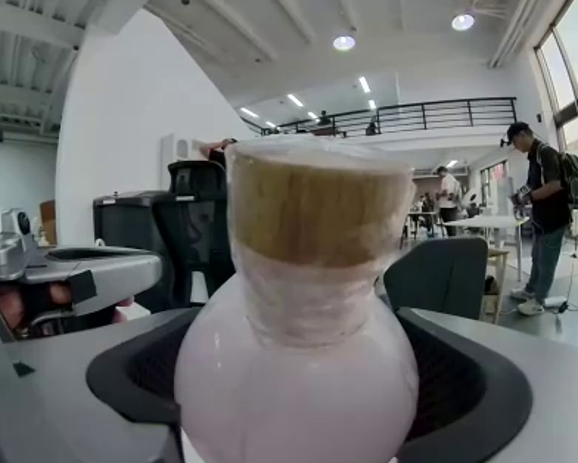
[INFO] the point at (109, 112) depth: 1.6 m.
[INFO] range the point at (224, 115) to the point at (409, 39): 4.8 m.
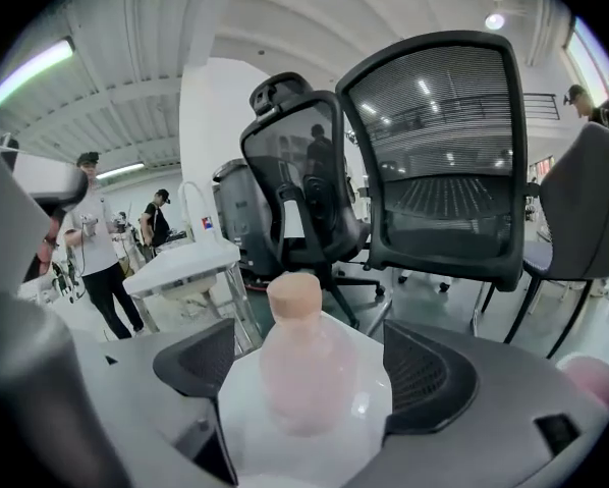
[INFO] the point at (434, 223) depth: 0.3 m.
[INFO] range the point at (398, 278) to the point at (205, 166): 1.9 m.
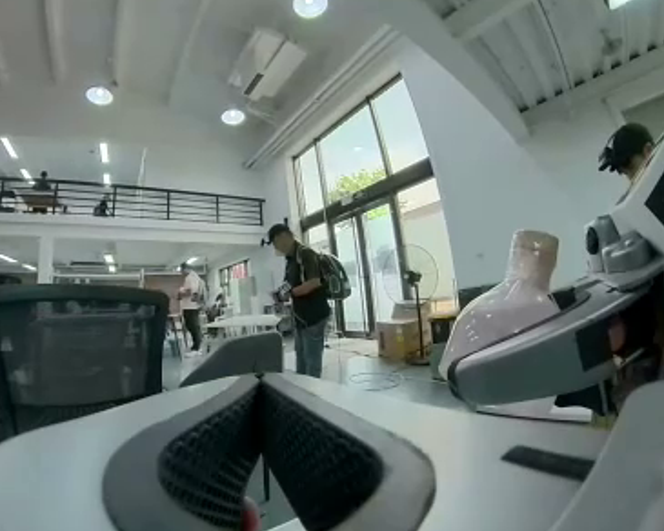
[INFO] the point at (204, 182) depth: 5.6 m.
[INFO] range the point at (355, 220) to the point at (475, 264): 2.4 m.
